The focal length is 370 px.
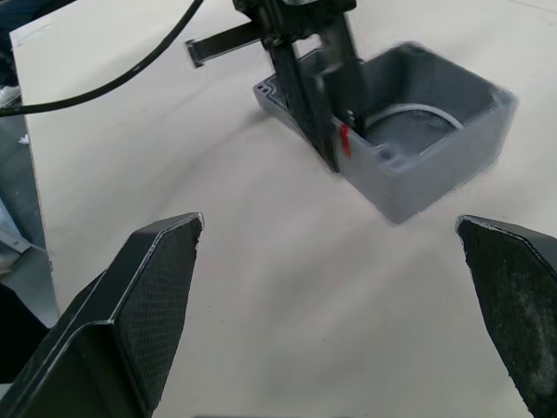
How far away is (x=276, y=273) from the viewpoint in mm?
185

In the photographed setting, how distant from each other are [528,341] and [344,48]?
0.142 meters

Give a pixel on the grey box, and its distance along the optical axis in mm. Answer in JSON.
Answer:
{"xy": [426, 152], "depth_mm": 163}

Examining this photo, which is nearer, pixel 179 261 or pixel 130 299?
pixel 130 299

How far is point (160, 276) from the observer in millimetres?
74

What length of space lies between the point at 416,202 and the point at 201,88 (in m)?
0.206

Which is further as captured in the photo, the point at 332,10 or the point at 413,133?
the point at 413,133

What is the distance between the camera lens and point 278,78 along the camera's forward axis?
0.200m

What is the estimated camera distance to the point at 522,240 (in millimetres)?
75

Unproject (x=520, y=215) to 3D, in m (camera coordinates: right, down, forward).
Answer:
(0.117, 0.003, 0.173)

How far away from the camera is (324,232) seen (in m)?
0.194

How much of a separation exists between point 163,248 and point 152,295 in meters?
0.010

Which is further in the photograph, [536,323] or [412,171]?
[412,171]

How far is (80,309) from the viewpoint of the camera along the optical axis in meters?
0.061

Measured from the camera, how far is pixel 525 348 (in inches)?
2.78

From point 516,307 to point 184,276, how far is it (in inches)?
2.91

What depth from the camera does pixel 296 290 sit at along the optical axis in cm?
17.6

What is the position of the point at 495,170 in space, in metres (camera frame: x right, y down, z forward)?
(0.116, -0.020, 0.191)
